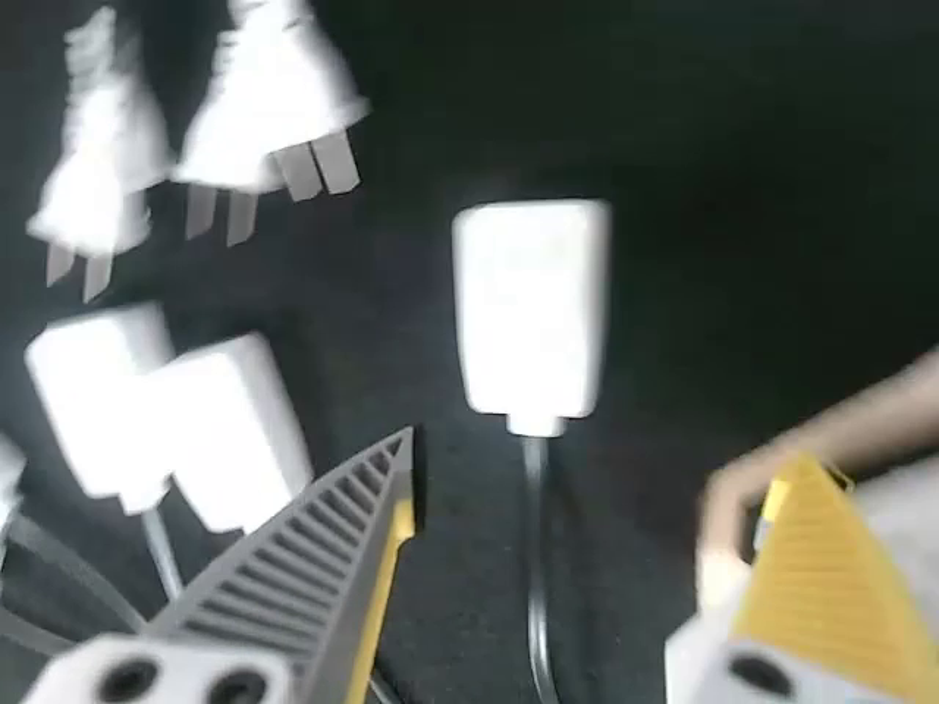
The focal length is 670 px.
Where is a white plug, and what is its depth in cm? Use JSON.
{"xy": [530, 260], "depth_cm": 15.2}
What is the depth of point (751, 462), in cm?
16.8
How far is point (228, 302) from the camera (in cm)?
19.1
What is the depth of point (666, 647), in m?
0.188
